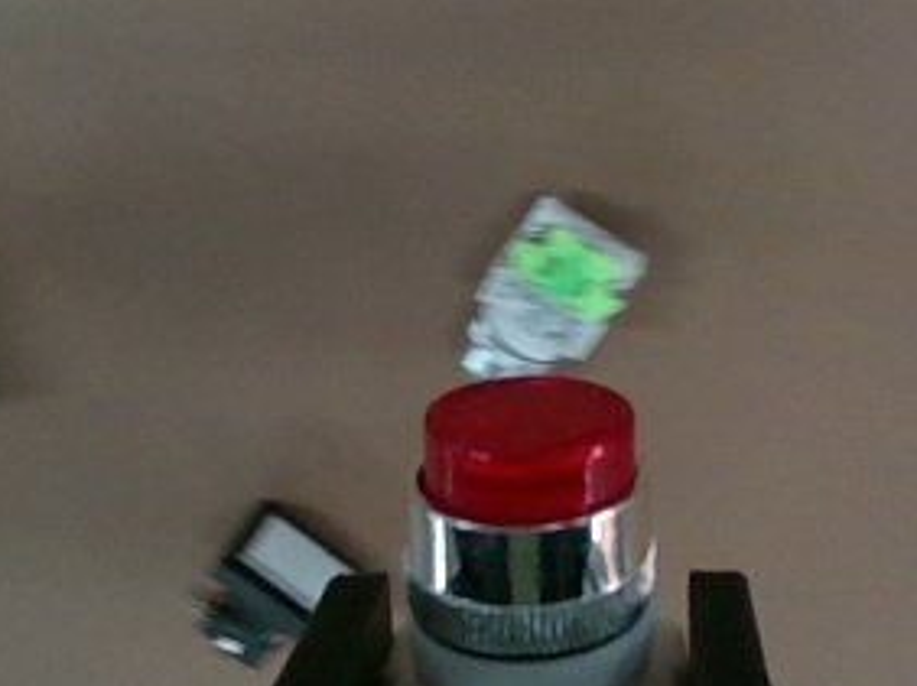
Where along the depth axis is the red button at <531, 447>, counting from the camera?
Approximately 13.2 centimeters.
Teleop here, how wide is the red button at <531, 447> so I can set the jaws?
Approximately 2.2 centimeters.
